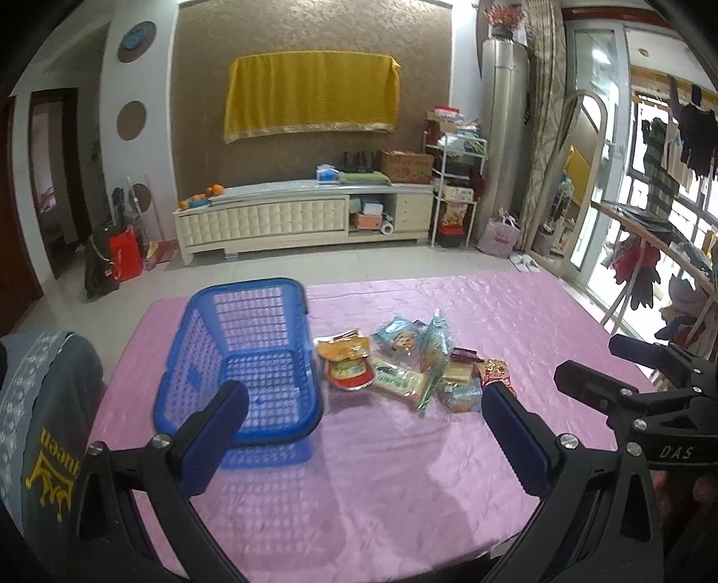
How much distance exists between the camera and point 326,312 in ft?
1.687

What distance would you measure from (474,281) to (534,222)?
5.152 feet

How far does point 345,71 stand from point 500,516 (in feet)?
6.537

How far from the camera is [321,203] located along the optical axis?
4.926ft

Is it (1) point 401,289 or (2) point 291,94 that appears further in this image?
(2) point 291,94

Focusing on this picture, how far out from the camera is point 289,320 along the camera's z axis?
398 mm

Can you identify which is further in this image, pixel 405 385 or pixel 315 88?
pixel 315 88

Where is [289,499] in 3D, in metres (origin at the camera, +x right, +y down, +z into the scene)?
(-0.081, 0.219, 0.236)

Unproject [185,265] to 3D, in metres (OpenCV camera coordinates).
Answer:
(-1.135, -0.224, 1.481)

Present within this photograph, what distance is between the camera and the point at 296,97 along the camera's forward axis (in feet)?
4.281

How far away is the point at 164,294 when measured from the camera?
4.014ft

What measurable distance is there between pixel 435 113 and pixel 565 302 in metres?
1.577

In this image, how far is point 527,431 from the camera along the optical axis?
7.0 centimetres

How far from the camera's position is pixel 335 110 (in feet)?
4.627

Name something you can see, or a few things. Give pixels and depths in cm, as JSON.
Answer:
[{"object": "table", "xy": [404, 471], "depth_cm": 27.4}, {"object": "blue plastic basket", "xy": [245, 359], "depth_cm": 40.5}]

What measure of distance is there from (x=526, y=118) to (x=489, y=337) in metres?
1.889

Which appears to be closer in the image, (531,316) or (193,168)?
(531,316)

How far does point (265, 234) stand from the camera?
1522mm
